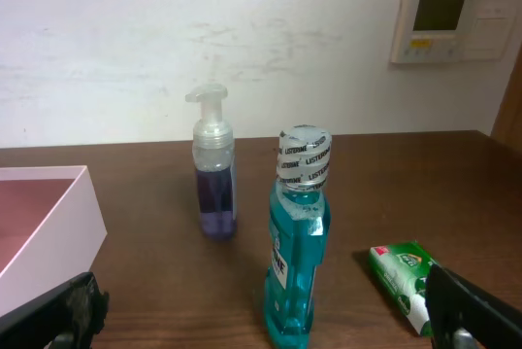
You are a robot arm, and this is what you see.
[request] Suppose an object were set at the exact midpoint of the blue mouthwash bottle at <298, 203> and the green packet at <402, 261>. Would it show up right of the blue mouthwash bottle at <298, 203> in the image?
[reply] Yes.
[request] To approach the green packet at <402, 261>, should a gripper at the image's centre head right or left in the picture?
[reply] Right.
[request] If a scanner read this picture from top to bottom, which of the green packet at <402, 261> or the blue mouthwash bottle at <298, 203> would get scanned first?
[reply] The blue mouthwash bottle.
